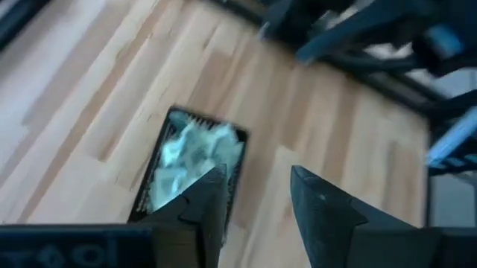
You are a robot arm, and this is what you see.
**Question:** need to line the fingers up with the filled basket near [192, 165], which way, left or right?
**Answer:** Going by the photo, left.

**Question:** What is the forward (approach-axis) distance from the jaw tips to the filled basket near [192, 165]? (in centimeters)
**Answer:** The filled basket near [192, 165]: 15.9 cm.

